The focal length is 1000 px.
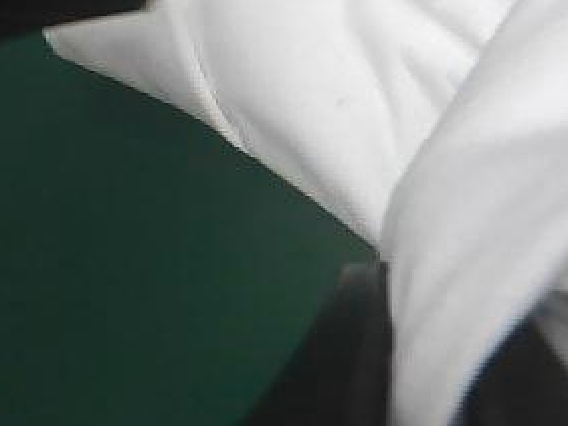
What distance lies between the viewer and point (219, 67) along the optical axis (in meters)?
0.408

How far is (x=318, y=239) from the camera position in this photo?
386 millimetres

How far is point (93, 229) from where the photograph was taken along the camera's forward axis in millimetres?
468

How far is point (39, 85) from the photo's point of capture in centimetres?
50.2

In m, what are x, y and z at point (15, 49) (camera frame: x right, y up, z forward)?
(-0.133, 0.083, 0.516)

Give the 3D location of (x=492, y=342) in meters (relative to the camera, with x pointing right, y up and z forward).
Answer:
(0.020, -0.013, 0.098)

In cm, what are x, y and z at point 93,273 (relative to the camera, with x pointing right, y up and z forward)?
(-8.3, -2.6, 46.6)

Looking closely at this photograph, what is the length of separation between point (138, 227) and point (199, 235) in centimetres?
3.7

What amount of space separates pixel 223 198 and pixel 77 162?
3.64 inches

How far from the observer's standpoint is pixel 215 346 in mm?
418

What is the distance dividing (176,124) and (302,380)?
13.94 inches

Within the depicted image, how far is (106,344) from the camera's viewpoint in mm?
457

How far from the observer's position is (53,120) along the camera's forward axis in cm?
49.2

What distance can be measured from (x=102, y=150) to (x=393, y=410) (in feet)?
1.268

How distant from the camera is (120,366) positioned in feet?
1.478

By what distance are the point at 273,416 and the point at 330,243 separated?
0.294 metres

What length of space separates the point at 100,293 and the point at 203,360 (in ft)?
0.222

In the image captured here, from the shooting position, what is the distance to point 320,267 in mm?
385
